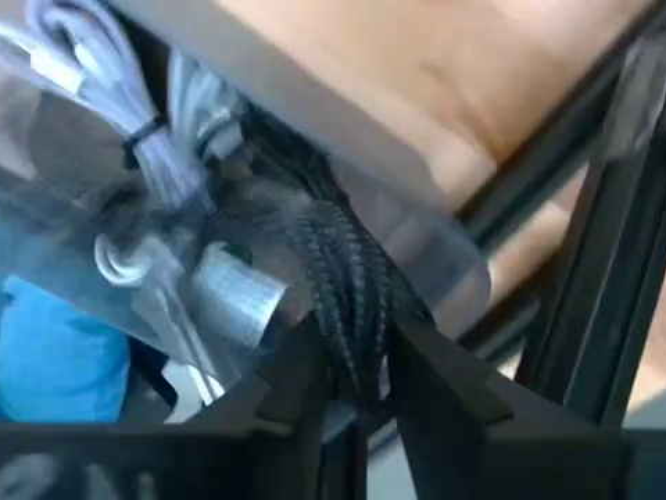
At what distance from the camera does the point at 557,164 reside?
0.173 meters

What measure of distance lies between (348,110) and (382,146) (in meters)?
0.021

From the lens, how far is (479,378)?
0.067 meters

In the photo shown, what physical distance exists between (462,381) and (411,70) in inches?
5.44

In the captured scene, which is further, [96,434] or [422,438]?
[422,438]

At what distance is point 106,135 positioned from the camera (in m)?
0.197

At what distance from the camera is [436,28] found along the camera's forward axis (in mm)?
163

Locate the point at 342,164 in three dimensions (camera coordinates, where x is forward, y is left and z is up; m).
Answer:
(0.198, -0.004, 0.038)

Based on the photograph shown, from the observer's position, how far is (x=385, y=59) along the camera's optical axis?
0.171m

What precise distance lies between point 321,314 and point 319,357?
0.017m

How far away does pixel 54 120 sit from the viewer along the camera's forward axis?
0.645ft

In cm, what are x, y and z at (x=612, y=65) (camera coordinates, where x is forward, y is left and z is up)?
(15.7, -9.8, 6.5)

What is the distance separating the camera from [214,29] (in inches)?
6.81

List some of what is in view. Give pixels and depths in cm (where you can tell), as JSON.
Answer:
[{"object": "white-grey coil", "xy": [146, 132], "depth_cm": 16.6}, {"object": "black braided cable", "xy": [340, 257]}]

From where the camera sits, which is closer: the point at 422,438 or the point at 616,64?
the point at 422,438

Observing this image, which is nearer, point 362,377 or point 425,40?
point 362,377

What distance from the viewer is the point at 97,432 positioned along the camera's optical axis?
0.032 metres
